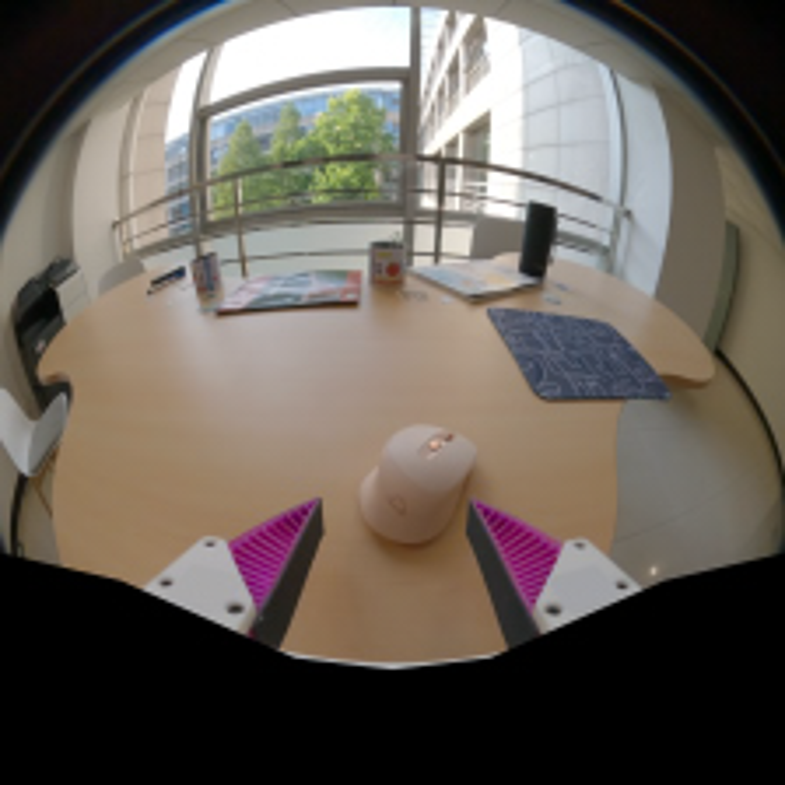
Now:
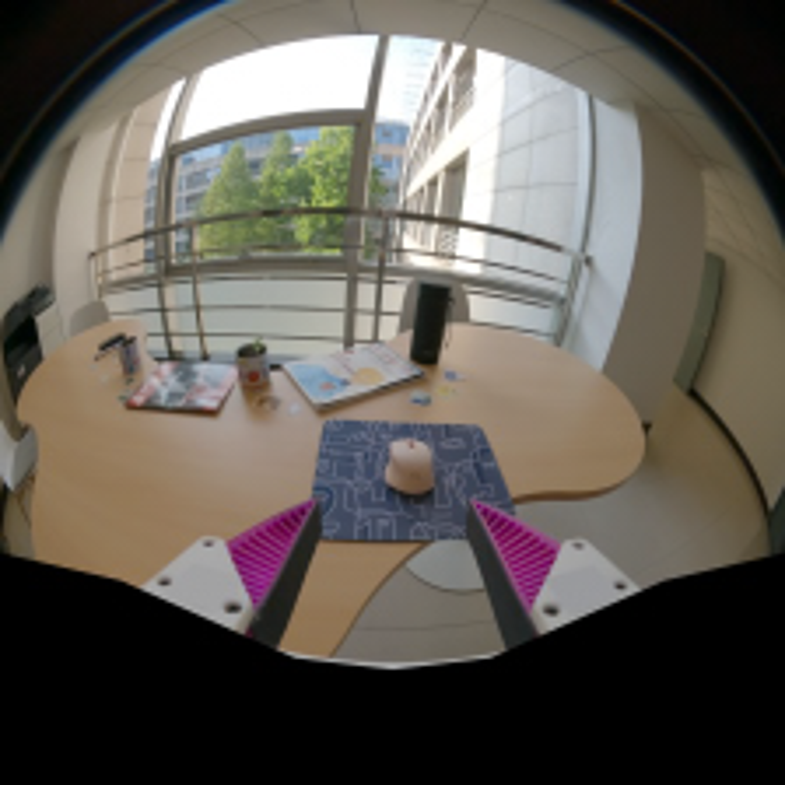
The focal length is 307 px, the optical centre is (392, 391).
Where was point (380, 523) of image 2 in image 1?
[588, 384]
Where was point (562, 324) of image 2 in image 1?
[608, 270]
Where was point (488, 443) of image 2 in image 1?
[622, 335]
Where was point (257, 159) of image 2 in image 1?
[301, 112]
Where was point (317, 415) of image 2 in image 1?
[469, 306]
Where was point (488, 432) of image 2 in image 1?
[617, 328]
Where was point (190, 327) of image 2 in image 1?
hidden
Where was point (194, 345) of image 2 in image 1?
hidden
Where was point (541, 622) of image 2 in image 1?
on the gripper
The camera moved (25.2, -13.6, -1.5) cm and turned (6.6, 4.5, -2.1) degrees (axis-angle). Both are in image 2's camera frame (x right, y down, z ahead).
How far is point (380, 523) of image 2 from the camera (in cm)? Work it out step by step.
Same point in image 1: (588, 384)
Lens distortion: too large to triangulate
Depth ≈ 38.4 cm
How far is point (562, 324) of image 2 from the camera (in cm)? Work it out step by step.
Same point in image 1: (608, 270)
Lens distortion: too large to triangulate
Depth ≈ 192.6 cm
